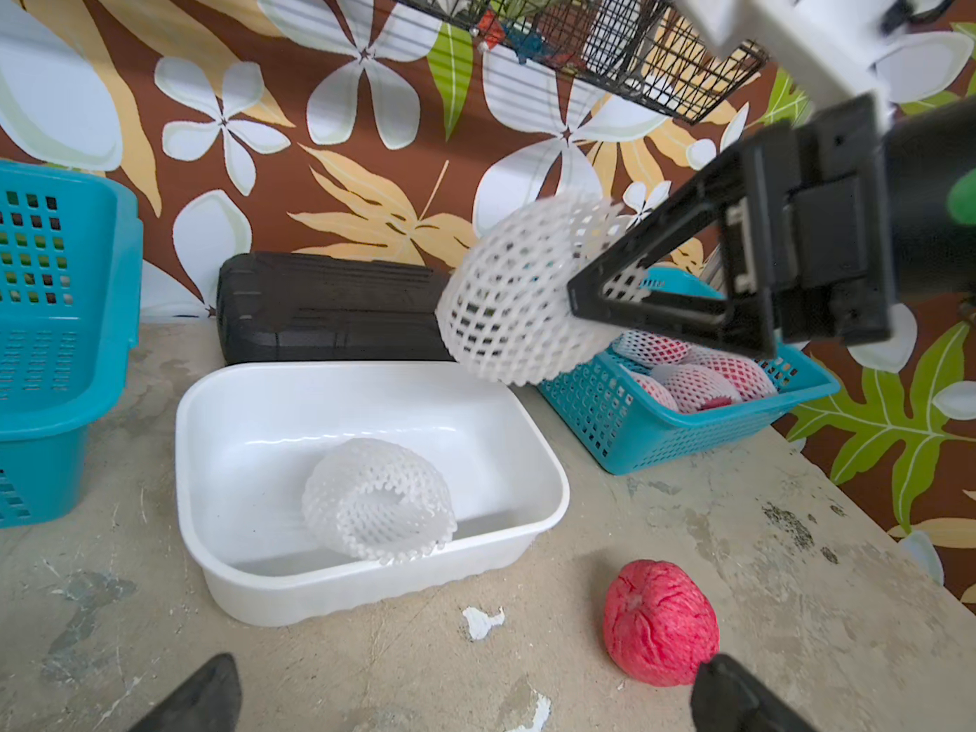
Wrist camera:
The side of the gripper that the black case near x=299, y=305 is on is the left.
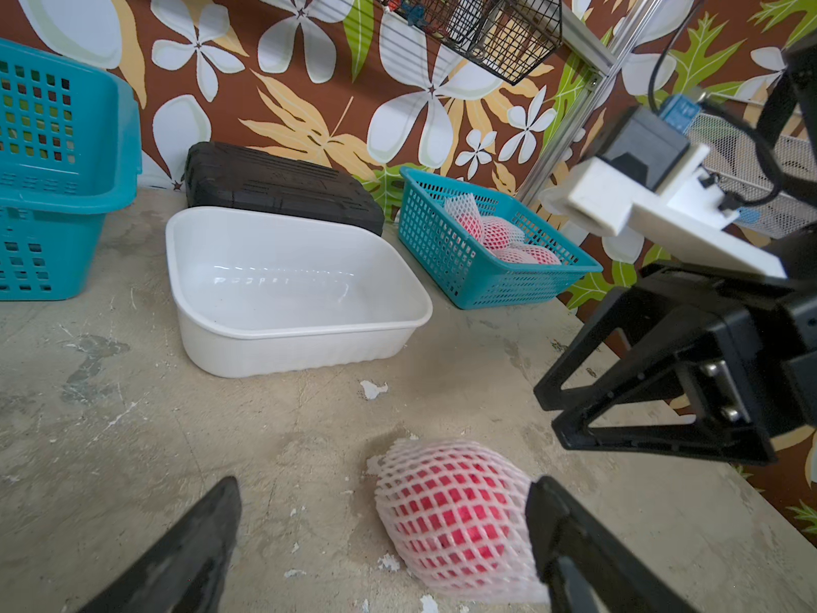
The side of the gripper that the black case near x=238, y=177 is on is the left.
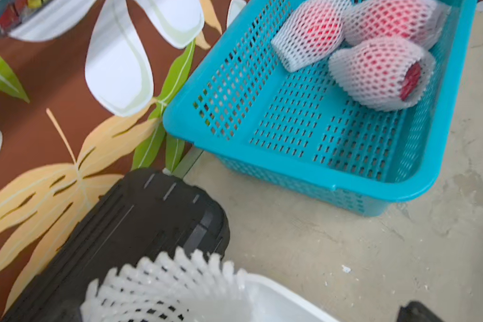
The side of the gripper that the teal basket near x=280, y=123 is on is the right.
